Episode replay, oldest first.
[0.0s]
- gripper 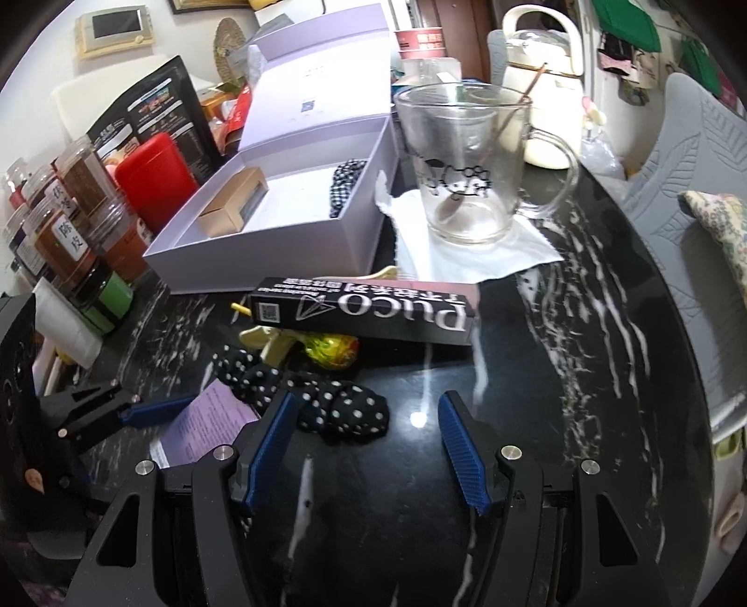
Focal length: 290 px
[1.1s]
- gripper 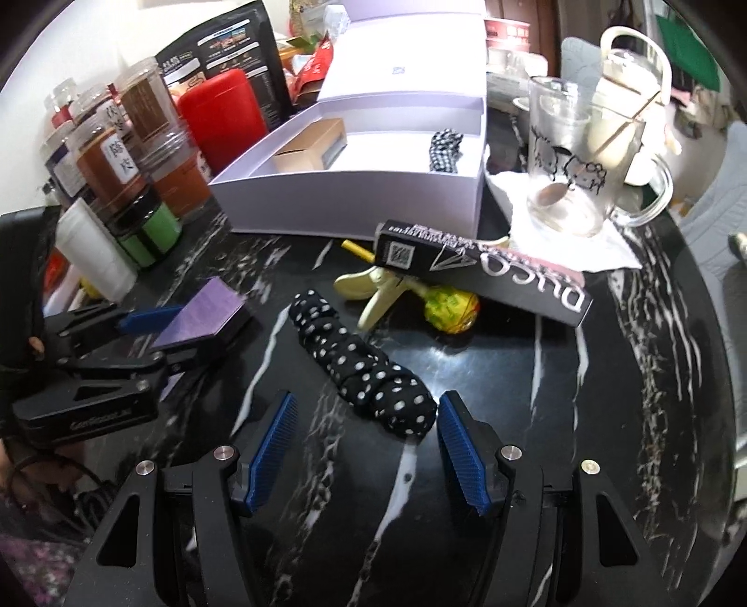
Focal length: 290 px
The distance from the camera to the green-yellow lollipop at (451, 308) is 0.133 m.
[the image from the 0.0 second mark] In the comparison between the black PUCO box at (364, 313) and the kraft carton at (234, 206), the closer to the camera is the black PUCO box.
